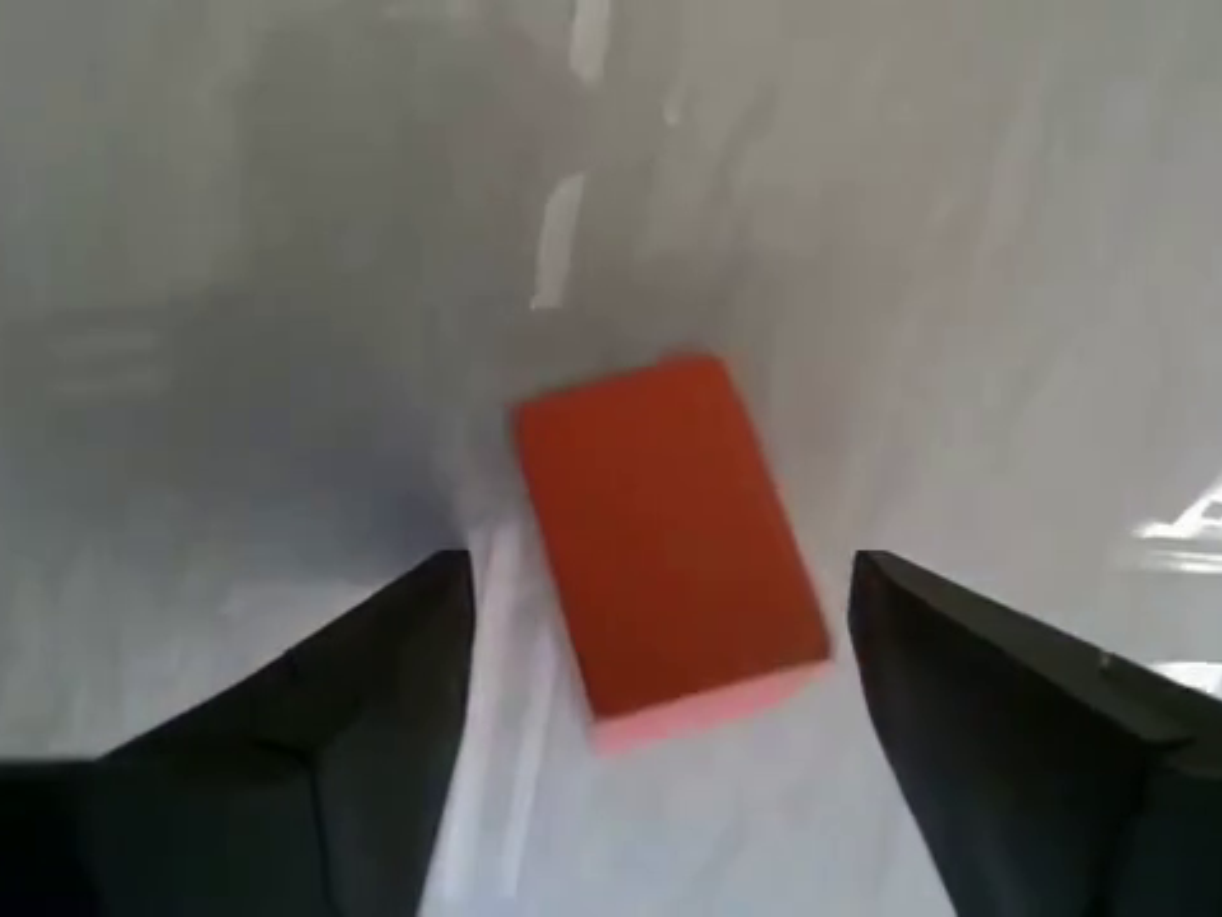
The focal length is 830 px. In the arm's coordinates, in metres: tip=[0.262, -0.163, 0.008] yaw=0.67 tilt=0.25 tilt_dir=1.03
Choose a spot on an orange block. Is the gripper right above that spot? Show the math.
Orange block: at (673, 559)
Going straight down, the gripper lands at: (651, 596)
Offset right in the image ≈ 0.001 m
Offset up in the image ≈ 0.007 m
Image right, in the arm's axes = (cos(yaw), sin(yaw)) = (cos(0.67), sin(0.67)) = (0.784, 0.621)
Image up, in the arm's axes = (-sin(yaw), cos(yaw)) = (-0.621, 0.784)
Move = offset right * image right + offset up * image up = 0.001 * (0.784, 0.621) + 0.007 * (-0.621, 0.784) = (-0.004, 0.006) m
New position = tip + move = (0.262, -0.163) + (-0.004, 0.006) = (0.258, -0.157) m
Length of the move = sqrt((-0.004)^2 + 0.006^2) = 0.007 m
Lined up (within 0.02 m)? 0.007 < 0.02, so yes
